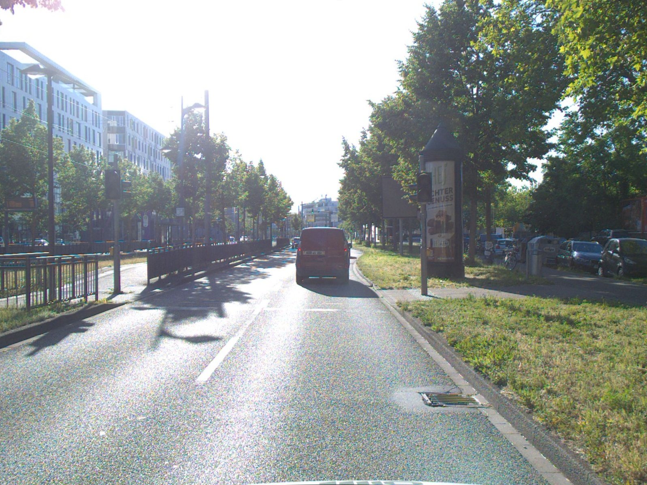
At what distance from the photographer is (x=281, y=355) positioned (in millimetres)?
8851

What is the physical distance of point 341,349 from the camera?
9.37 m

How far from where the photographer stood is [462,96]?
2663 cm

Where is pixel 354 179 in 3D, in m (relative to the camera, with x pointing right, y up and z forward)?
(2.79, 5.30, 57.67)

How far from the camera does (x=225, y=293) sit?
18375 mm

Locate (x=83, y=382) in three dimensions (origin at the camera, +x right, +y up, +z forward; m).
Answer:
(-2.62, -1.46, 7.19)

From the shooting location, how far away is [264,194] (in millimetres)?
49105

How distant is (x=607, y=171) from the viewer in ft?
173

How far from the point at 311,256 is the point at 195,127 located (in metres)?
11.4

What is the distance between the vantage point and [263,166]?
59.1m

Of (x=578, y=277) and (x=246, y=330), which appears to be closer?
(x=246, y=330)

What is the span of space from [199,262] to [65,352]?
1839 cm

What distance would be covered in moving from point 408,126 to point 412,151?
131 inches

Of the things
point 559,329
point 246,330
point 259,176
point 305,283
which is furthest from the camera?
point 259,176

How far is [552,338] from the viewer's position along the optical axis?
29.6 ft

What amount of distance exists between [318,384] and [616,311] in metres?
6.83

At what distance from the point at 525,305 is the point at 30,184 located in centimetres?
3207

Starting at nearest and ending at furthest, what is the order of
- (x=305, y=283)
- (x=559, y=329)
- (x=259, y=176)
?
(x=559, y=329), (x=305, y=283), (x=259, y=176)

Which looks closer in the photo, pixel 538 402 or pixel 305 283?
pixel 538 402

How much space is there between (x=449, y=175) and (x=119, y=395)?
17926 millimetres

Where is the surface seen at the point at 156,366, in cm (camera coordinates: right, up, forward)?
(-206, -146, 813)

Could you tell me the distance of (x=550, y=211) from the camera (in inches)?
2312
